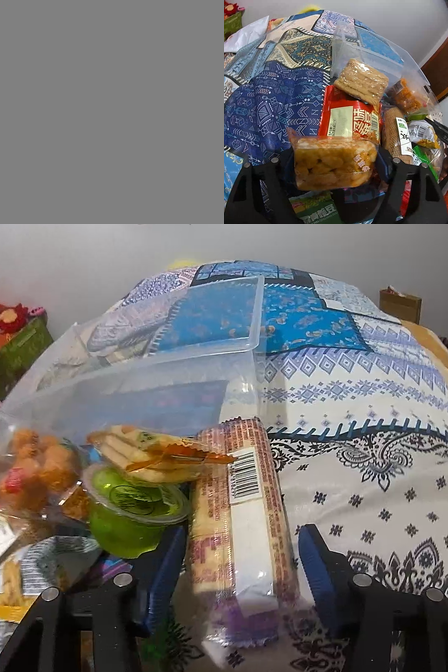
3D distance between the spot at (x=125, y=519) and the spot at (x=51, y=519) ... 6.4 cm
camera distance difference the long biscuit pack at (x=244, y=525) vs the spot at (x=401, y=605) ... 4.9 cm
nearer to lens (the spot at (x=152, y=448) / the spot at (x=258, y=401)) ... the spot at (x=152, y=448)
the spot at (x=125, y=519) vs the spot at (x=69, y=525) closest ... the spot at (x=125, y=519)
